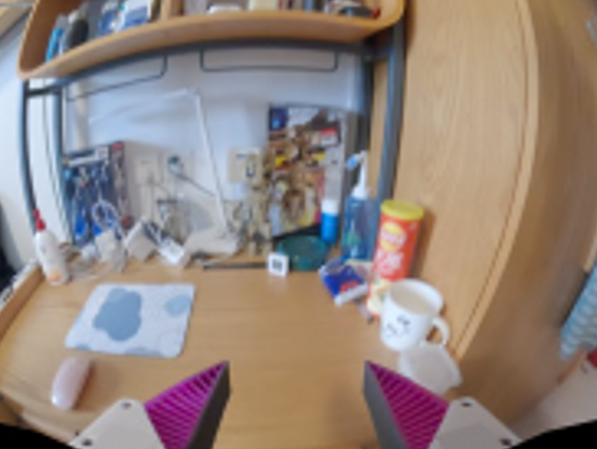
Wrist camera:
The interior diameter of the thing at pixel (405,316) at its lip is 4.0 inches.
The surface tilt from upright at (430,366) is 89°.
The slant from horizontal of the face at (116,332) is 2°.
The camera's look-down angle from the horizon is 23°.
